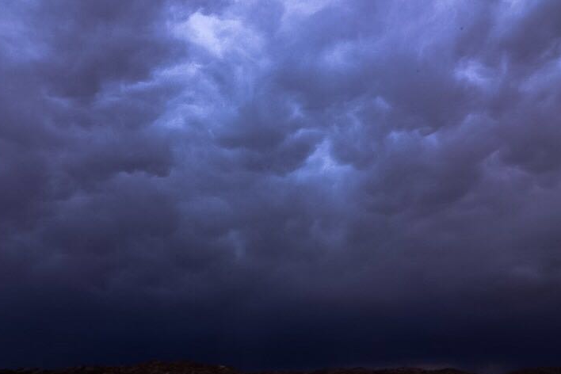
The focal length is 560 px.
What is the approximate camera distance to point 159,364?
67.9m

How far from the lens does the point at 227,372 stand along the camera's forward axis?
60714 mm

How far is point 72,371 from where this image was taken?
4972 centimetres

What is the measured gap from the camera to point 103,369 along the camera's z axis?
52.2 m
